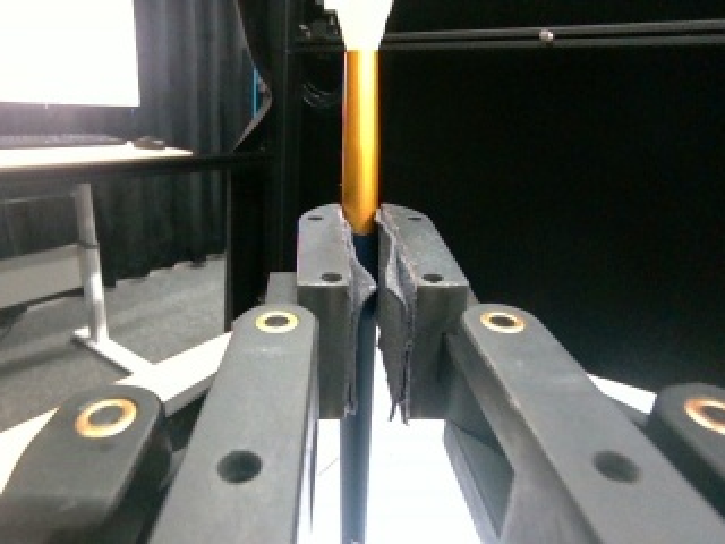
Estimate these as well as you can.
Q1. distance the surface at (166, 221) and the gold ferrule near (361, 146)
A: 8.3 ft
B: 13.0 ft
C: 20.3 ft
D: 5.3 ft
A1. A

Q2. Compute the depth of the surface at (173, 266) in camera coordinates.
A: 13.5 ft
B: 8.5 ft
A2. B

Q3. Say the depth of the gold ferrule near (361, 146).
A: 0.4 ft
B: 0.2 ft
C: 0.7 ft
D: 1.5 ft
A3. A

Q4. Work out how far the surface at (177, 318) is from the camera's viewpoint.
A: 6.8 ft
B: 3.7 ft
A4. A

